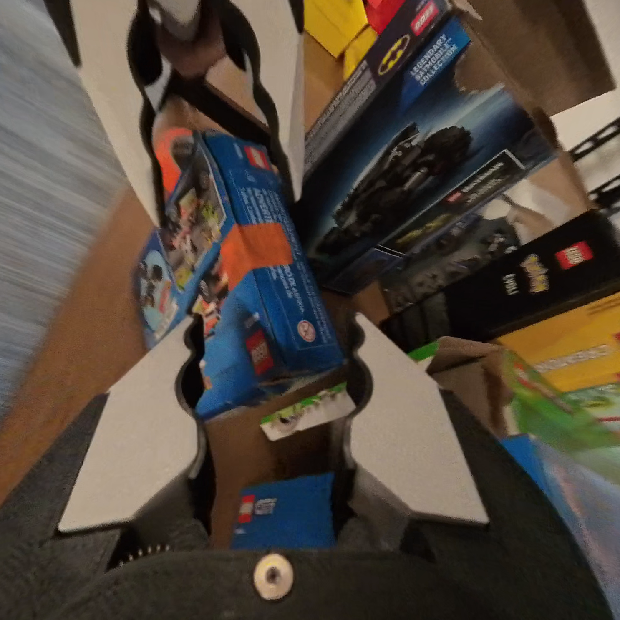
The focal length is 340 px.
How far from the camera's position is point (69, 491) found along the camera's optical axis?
59 mm

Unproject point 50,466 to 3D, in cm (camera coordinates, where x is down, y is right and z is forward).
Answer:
(3.3, -5.5, 6.3)

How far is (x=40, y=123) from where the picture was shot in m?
1.621

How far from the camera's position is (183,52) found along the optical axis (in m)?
0.195

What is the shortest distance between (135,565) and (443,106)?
30.8cm

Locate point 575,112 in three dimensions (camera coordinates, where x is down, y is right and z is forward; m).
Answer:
(-0.354, 0.474, 0.704)

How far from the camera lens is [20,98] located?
161.6 cm

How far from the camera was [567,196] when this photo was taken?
1.530ft

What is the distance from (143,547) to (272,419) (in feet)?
0.789

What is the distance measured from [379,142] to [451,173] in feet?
0.264

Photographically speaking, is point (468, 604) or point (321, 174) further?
point (321, 174)

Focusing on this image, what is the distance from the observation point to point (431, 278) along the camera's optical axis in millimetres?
506

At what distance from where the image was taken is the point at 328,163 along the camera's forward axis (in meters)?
0.289

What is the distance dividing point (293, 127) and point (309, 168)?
14.2cm

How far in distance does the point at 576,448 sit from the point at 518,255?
0.178 meters

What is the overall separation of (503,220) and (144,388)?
1.559 feet

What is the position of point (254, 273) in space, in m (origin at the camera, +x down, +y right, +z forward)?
(-0.017, -0.028, 0.163)

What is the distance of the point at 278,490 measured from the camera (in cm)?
22.6

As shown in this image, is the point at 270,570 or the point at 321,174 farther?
the point at 321,174

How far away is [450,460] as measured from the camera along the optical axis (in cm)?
7.2
